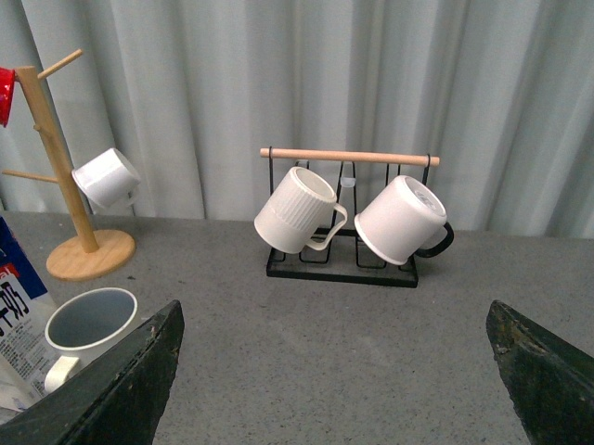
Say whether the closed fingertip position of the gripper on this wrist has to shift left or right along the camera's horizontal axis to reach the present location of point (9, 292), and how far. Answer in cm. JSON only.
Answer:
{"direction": "left", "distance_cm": 26.0}

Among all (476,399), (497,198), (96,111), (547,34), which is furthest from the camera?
(497,198)

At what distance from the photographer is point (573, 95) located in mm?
554

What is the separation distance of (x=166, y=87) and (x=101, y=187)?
0.608 ft

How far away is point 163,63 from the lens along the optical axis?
55.6cm

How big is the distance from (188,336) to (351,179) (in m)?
0.289

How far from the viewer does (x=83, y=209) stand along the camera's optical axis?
565 mm

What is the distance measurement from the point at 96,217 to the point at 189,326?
389 mm

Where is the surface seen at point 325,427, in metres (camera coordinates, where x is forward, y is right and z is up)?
(0.358, 0.027, -0.196)

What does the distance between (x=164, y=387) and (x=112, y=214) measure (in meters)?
0.731

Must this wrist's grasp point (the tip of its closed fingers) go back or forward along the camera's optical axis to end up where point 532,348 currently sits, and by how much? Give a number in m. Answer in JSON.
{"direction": "back", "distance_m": 0.019}

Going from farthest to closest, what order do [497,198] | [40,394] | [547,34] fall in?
1. [497,198]
2. [547,34]
3. [40,394]

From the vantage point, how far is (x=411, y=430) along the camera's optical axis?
1.166 feet

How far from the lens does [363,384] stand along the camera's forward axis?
401 mm

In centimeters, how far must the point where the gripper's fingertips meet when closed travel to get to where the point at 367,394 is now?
33.5

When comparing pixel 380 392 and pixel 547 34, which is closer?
pixel 380 392

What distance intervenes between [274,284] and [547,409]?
1.569 feet

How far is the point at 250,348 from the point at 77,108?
0.482 metres

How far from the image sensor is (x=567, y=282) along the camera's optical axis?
549 millimetres

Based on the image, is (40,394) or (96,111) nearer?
(40,394)

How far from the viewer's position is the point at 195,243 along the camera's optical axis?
0.641m

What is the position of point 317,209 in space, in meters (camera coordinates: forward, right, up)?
(0.482, 0.026, 0.022)

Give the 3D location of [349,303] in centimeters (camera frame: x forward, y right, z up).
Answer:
(51.0, 7.1, -10.6)

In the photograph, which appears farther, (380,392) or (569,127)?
(569,127)

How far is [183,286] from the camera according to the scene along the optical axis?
543 mm

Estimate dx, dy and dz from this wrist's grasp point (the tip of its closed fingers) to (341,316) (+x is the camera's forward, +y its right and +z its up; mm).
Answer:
(388, 49, -96)

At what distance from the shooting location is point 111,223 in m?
0.699
